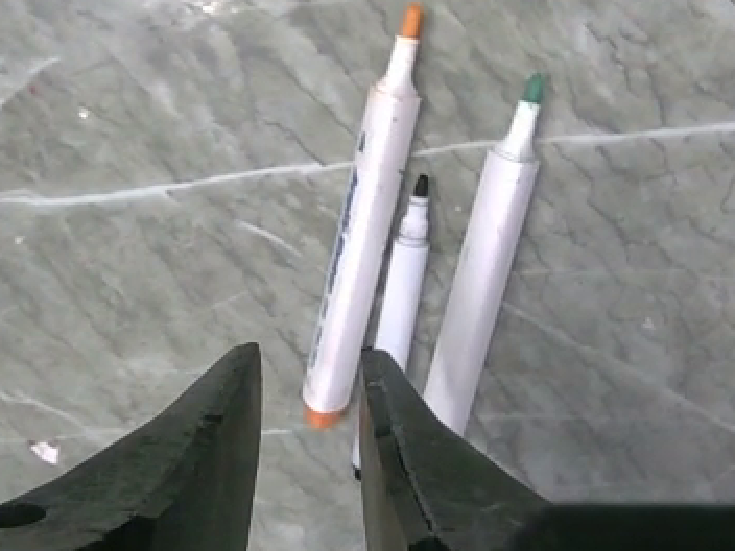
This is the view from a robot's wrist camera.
Straight-line distance, gripper fingertips to the orange cap located at (x=410, y=30)? Roughly is fine. -> around 9cm
